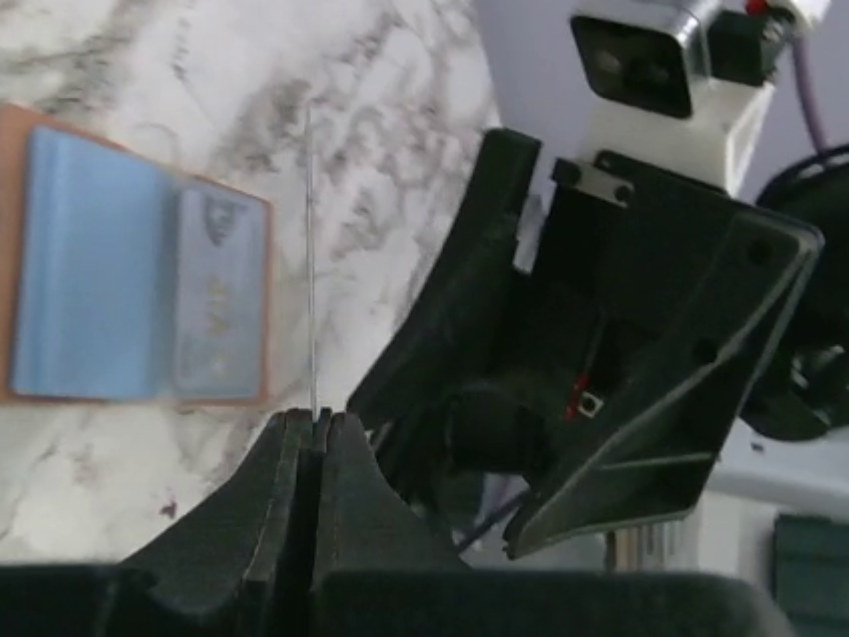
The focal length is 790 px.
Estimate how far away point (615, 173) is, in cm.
27.7
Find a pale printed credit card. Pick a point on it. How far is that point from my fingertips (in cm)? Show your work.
Where the fingertips would meet: at (317, 432), depth ≈ 14.9 cm
Pale printed credit card: at (219, 327), depth ≈ 35.6 cm
Ahead = object depth - fingertip depth = 35.6 - 14.9 = 20.7 cm
Right of the fingertips ≈ -5.4 cm
Down from the fingertips ≈ -2.1 cm
Straight-line distance = √(ahead² + right² + down²) = √(20.7² + (-5.4)² + (-2.1)²) = 21.5 cm
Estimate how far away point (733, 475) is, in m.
0.48
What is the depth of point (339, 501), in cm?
9.6
